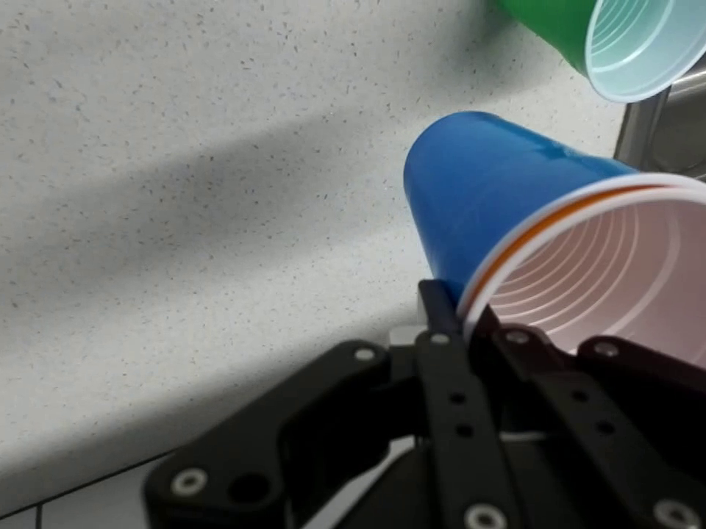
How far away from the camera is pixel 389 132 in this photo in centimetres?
39.1

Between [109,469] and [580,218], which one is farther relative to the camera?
[109,469]

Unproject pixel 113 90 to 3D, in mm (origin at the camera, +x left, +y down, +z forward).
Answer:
(135, -99, 304)

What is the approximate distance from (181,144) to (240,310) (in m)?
0.165

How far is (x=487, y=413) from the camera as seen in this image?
9.5 centimetres

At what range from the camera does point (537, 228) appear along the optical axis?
0.136 meters

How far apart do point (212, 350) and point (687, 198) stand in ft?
1.352

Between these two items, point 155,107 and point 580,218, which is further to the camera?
point 155,107

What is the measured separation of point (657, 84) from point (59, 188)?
353 mm

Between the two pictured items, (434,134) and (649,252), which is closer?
(649,252)

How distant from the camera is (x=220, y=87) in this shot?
12.86 inches

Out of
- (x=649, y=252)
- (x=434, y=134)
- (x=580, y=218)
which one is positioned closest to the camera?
(x=580, y=218)

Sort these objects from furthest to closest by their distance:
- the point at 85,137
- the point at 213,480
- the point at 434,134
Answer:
the point at 85,137 > the point at 434,134 > the point at 213,480

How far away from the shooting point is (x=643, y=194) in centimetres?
13.4

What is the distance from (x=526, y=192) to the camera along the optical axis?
146mm

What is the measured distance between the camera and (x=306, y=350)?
0.525 meters

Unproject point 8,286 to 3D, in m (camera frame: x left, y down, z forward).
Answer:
(0.231, 0.015, 0.361)

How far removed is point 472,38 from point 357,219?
0.516ft

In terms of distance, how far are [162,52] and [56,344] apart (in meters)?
0.241

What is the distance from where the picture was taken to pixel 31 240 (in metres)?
0.345

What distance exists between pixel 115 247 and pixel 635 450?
35.8cm

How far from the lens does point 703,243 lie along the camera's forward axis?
16.5 cm

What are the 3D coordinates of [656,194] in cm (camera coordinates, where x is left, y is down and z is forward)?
(-7.5, -1.7, 13.5)
